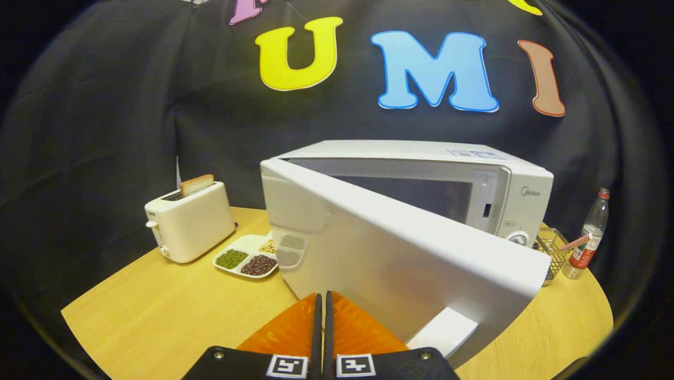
Input: Which is closer: the surface at (201, 112), the surface at (389, 111)? Return JSON.
Output: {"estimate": "surface at (389, 111)"}
Input: Which is farther away in this picture, the surface at (257, 57) or the surface at (221, 307)? Return JSON.
Output: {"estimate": "surface at (257, 57)"}
Input: Give the depth of the surface at (203, 266) relative to the camera. Report lengths in inches. Return JSON.
Output: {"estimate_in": 16.5}
Input: Please tell me the depth of the surface at (261, 125) as seen from the camera. Report lengths in inches. Return JSON.
Output: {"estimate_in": 28.1}
Input: How far away from the viewer does the surface at (282, 39) sit? Report lengths in inches. Return JSON.
Output: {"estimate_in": 23.9}
Input: Estimate the true distance between the surface at (201, 112) and the surface at (261, 125). Report lengths in inches. Return JSON.
Output: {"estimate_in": 11.6}
